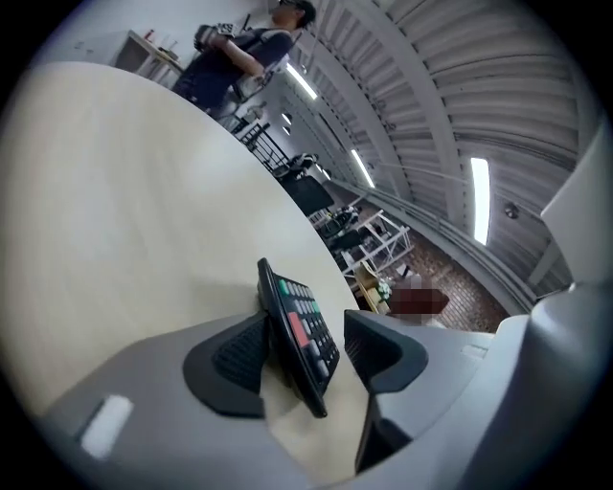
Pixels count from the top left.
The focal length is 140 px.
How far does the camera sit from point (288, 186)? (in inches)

53.6 in.

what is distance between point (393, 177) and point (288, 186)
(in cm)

292.5 cm.

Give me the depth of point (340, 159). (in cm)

475.4 cm.

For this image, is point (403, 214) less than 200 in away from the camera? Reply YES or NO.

YES.

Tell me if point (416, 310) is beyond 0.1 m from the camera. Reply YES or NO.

YES.

